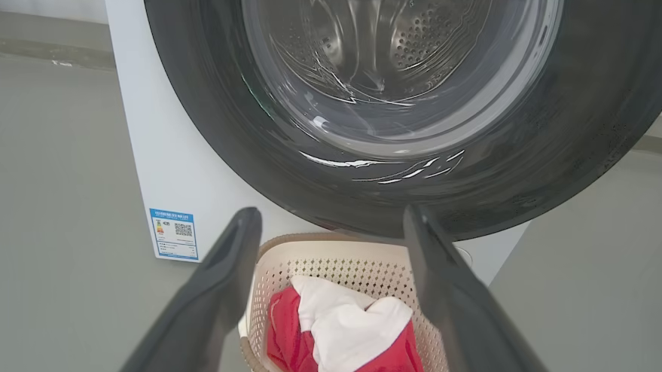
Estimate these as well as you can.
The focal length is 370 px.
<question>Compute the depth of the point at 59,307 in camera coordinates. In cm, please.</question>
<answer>52.5 centimeters</answer>
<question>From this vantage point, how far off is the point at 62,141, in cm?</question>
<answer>78.1 centimeters</answer>
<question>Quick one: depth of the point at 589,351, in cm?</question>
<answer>70.8 centimeters</answer>
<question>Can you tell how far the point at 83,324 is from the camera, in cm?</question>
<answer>51.6 centimeters</answer>
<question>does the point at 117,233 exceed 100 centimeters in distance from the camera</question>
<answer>No</answer>
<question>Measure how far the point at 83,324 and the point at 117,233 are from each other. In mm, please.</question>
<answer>175 millimeters</answer>
